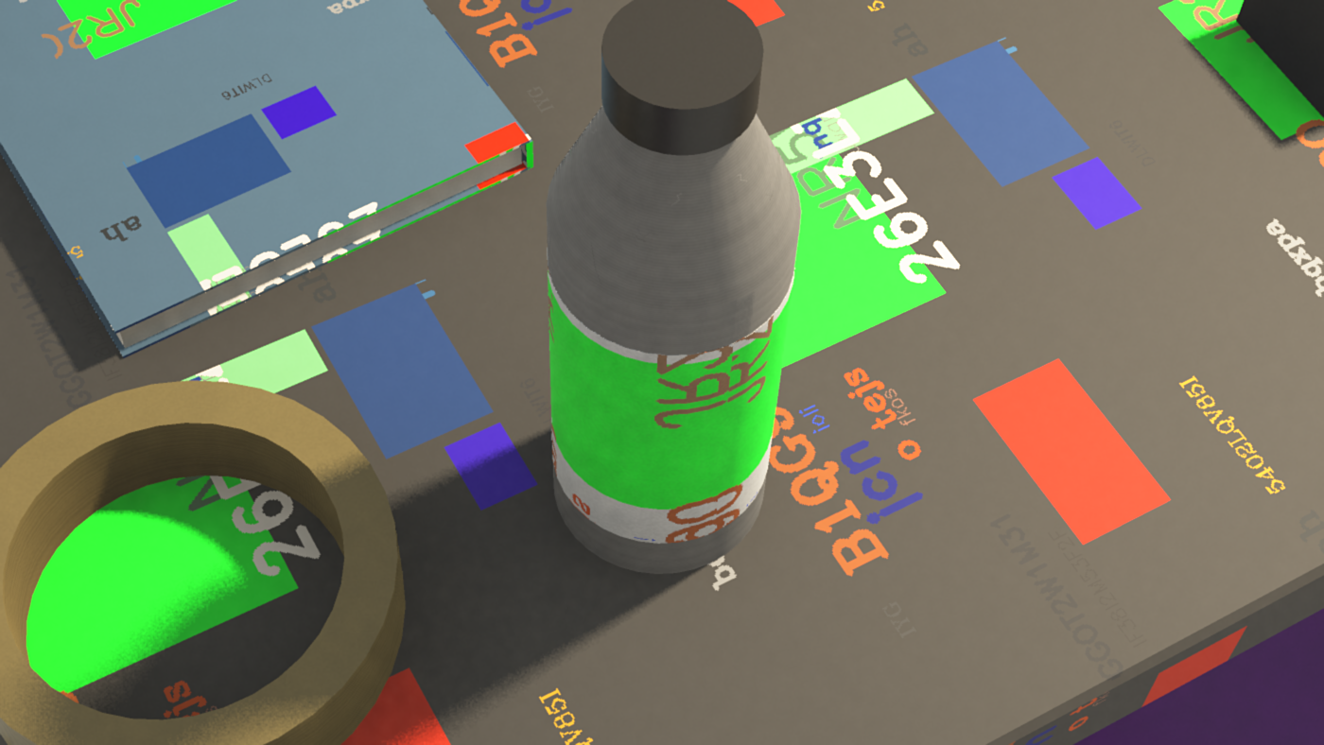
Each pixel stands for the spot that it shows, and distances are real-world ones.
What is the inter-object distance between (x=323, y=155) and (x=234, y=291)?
1.76 inches

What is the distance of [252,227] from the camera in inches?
21.31

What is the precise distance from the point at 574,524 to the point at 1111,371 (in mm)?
146

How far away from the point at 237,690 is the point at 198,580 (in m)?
0.031

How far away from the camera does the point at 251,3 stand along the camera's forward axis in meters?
0.585

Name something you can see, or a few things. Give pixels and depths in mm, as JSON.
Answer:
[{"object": "bottle", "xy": [669, 291], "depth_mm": 410}]

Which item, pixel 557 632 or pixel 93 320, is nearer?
pixel 557 632

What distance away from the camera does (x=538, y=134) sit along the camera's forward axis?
1.893 feet

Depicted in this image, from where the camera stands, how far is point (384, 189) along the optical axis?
0.549m

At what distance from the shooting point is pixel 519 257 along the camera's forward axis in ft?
1.815

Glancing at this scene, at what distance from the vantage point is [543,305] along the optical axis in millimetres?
545

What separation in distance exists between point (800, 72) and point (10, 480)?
9.65 inches

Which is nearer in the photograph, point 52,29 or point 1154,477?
point 1154,477

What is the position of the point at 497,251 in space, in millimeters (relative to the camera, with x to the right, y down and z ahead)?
(-43, -32, 554)

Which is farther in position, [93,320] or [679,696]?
[93,320]

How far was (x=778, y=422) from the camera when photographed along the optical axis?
52.7cm

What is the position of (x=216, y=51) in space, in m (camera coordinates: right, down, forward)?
(-0.122, -0.088, 0.575)

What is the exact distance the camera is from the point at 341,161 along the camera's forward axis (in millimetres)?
554
